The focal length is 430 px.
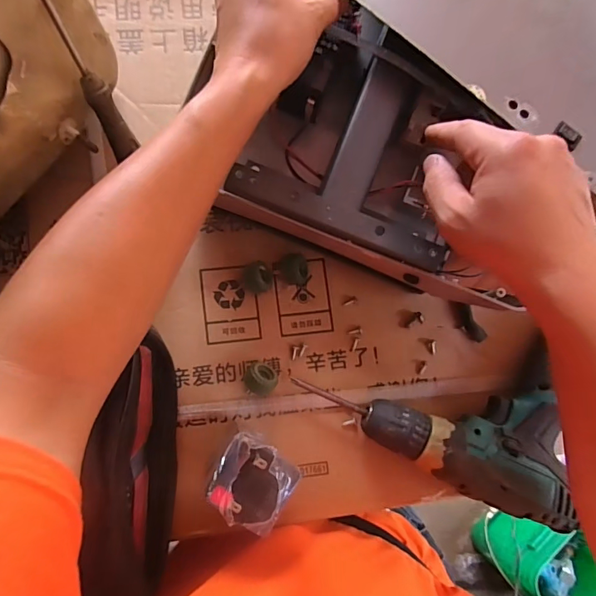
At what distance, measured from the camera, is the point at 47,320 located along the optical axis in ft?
0.668

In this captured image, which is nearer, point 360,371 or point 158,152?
point 158,152

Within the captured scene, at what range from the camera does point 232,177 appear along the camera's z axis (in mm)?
333

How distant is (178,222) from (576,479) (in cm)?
30.9

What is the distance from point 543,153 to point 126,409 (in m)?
0.308

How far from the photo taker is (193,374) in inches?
14.39

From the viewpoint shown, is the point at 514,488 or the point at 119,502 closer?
the point at 119,502

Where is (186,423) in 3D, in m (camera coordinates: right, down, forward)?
(-0.098, 0.110, 0.356)

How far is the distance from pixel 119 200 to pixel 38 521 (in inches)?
6.60

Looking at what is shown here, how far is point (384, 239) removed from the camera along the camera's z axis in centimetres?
34.4

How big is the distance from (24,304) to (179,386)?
17.6cm

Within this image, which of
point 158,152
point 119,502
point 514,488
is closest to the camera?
point 158,152

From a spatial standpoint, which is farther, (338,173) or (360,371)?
(360,371)

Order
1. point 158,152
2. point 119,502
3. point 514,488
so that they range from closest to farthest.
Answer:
point 158,152
point 119,502
point 514,488

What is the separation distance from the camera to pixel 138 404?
301 mm

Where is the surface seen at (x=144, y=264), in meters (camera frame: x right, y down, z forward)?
(-0.090, -0.019, 0.243)

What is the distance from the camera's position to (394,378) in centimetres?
39.5

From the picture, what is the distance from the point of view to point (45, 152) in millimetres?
317

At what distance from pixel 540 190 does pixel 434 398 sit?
0.204 meters

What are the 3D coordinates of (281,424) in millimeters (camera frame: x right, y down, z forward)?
(-16, 114, 373)

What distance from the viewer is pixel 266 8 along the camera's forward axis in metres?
0.287

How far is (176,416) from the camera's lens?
0.350m

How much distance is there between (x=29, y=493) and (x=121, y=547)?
0.471 feet
